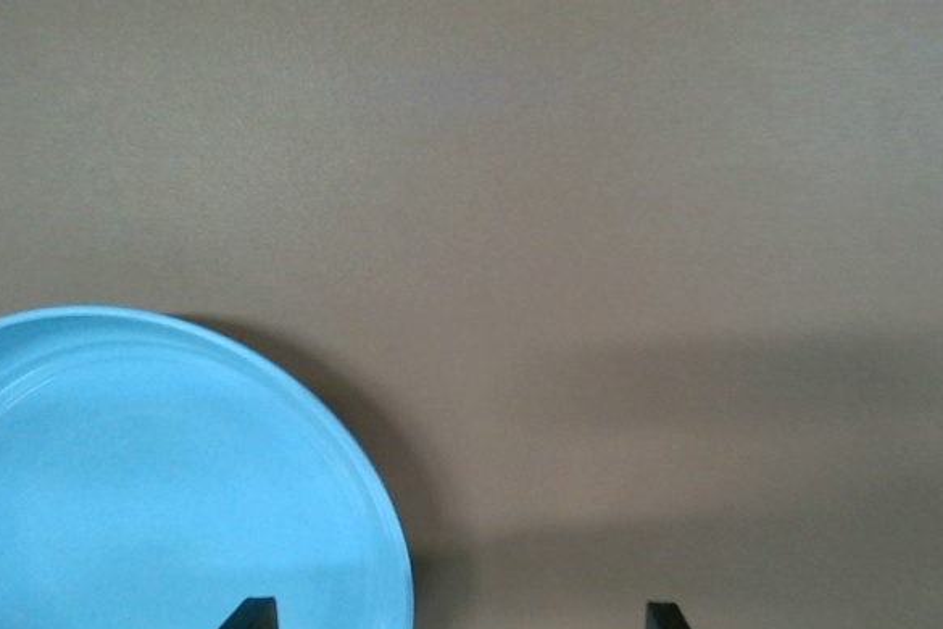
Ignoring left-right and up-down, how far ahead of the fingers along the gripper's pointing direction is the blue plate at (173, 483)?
Approximately 6.8cm
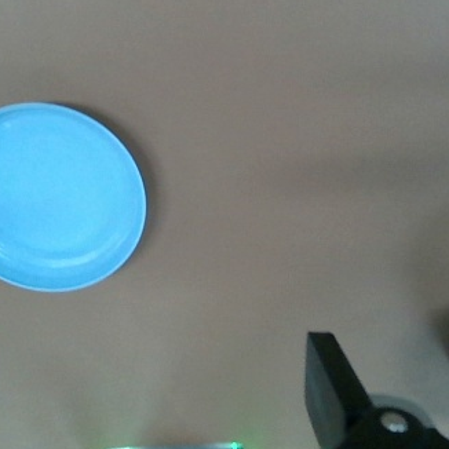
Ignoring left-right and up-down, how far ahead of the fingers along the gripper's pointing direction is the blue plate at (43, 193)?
Approximately 37.0cm
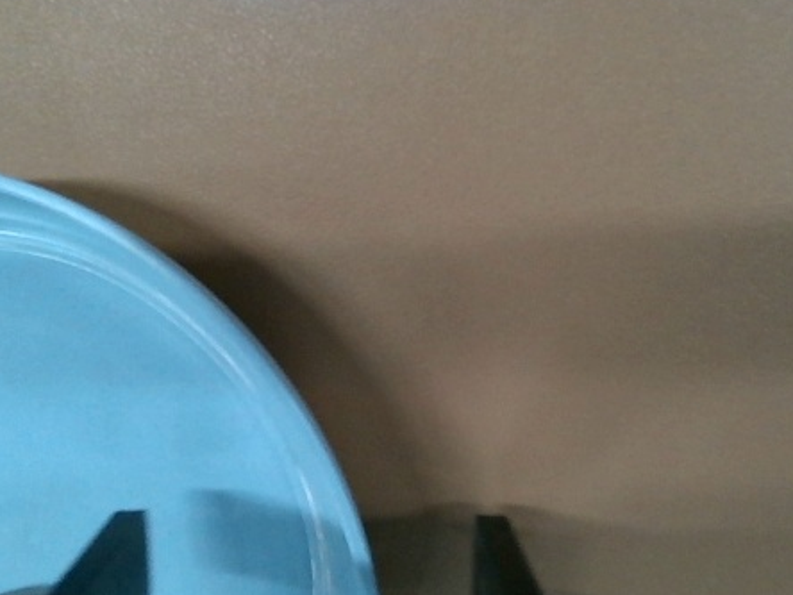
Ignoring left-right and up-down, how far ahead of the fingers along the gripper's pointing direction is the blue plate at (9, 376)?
Approximately 1.4cm
